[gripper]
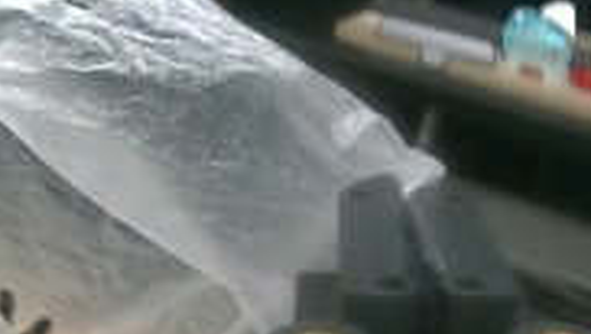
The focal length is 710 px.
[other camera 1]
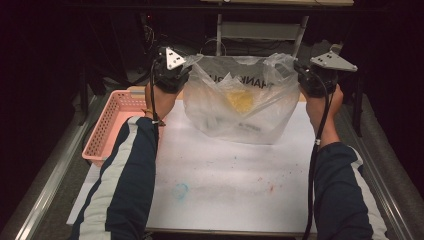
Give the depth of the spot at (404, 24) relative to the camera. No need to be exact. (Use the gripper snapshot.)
4 ft
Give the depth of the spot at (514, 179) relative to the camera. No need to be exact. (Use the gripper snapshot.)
5 ft
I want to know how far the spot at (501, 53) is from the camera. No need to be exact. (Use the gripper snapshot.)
4 ft
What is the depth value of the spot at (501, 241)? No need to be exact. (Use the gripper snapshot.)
5 ft
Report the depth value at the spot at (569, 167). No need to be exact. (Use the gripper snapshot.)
5 ft
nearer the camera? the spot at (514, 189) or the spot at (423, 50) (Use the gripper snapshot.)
the spot at (423, 50)
